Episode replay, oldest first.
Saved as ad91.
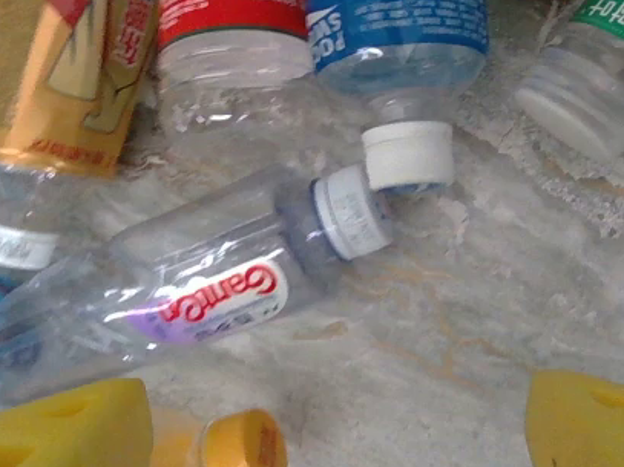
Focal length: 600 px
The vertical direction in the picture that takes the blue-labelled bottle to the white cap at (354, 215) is down.
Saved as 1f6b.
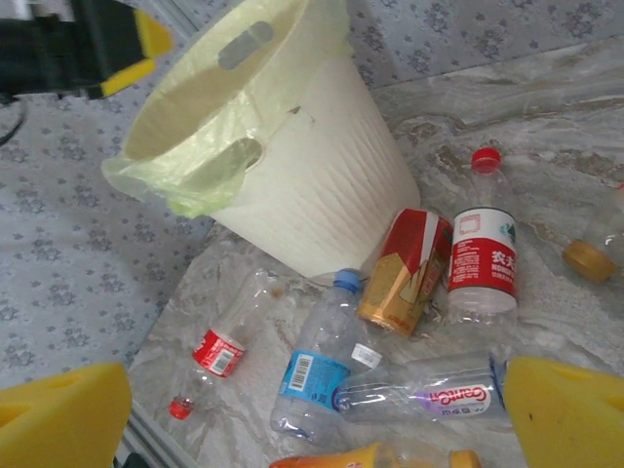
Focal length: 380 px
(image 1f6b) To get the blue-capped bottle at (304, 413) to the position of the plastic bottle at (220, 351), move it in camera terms 12.1 centimetres to the left, 1.9 centimetres up and 14.4 centimetres forward.
